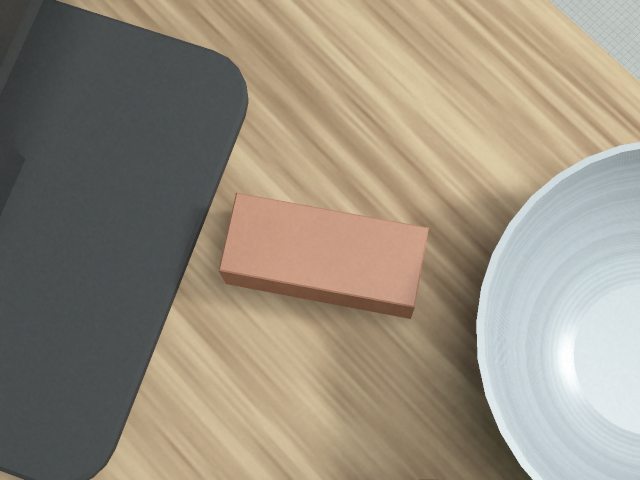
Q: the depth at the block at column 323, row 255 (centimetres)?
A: 45.1
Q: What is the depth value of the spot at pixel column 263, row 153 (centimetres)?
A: 49.5
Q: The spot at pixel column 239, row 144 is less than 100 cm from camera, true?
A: yep
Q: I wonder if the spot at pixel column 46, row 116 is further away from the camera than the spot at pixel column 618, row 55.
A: nope
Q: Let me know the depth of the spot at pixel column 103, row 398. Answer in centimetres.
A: 45.8
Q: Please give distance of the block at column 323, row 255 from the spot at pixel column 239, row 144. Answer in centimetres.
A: 8.1
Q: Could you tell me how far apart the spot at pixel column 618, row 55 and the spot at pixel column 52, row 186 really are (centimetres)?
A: 111.1
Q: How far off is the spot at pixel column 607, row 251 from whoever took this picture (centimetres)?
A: 46.9
